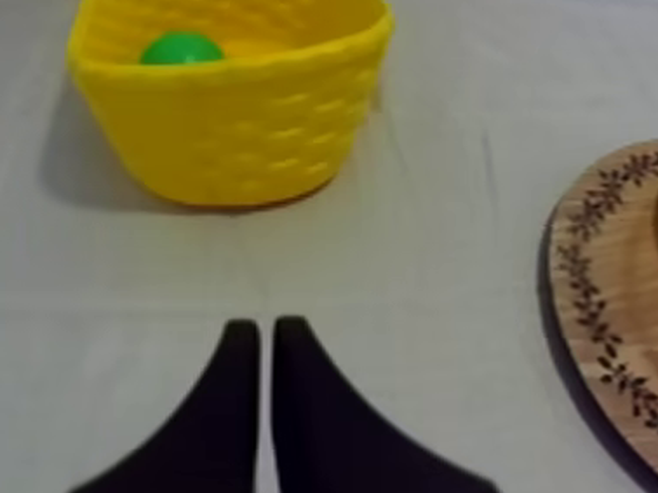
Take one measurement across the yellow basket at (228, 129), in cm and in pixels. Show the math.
True size: about 17.8 cm
Edge pixels: (70, 64), (380, 64)
Size in pixels = 380 - 70 = 310 px
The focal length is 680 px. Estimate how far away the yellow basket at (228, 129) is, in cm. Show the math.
Distance = focal length * true size / size in pixels = 680 * 17.8 / 310 = 39.0 cm
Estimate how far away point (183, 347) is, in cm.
36.4
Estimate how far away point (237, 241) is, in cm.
42.3
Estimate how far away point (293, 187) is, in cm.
42.8
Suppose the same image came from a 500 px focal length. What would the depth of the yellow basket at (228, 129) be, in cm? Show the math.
Distance = focal length * true size / size in pixels = 500 * 17.8 / 310 = 28.7 cm
